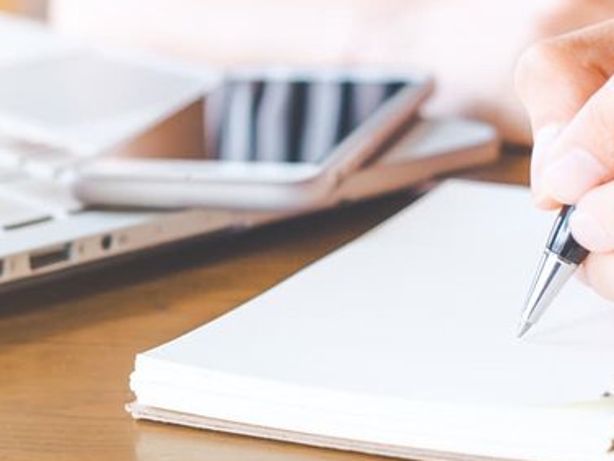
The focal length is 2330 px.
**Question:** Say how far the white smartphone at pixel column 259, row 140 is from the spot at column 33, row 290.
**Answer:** 8.8 cm

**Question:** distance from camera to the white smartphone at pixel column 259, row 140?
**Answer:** 64.1 cm

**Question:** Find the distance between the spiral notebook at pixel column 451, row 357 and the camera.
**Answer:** 50.1 cm

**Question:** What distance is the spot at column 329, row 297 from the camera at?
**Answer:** 54.1 cm

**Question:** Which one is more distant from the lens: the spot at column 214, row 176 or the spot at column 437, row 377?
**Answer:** The spot at column 214, row 176

